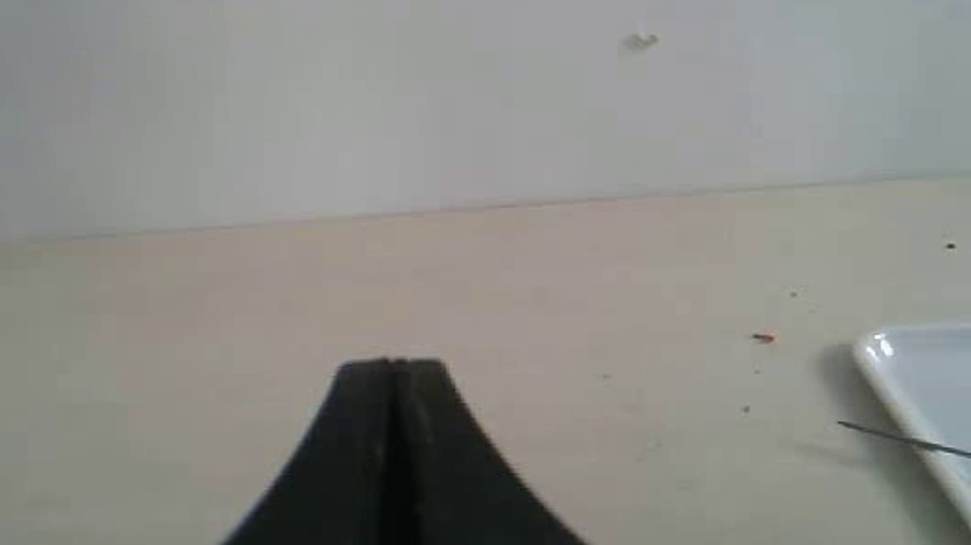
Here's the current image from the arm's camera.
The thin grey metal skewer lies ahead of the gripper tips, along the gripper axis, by 24.6 centimetres.
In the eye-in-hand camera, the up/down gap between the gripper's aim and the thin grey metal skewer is 18.3 centimetres down.
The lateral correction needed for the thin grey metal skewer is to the right.
